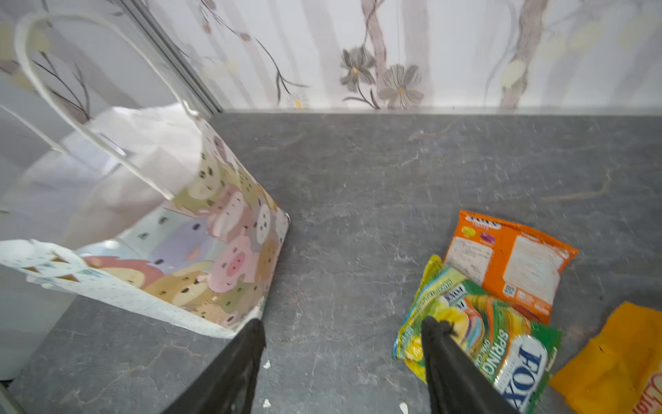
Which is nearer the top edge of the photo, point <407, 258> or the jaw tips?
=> Point <407, 258>.
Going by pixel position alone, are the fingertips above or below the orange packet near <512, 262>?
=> Below.
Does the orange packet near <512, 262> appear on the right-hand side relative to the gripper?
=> Yes.
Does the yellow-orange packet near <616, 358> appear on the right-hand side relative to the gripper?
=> Yes.
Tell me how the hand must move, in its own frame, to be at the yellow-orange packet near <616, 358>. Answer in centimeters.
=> Right: 28.2 cm, then down: 15.6 cm, then forward: 7.8 cm.
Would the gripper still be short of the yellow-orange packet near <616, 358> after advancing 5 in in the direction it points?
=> No.
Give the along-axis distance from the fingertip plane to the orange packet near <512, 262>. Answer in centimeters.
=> 16.4 cm.
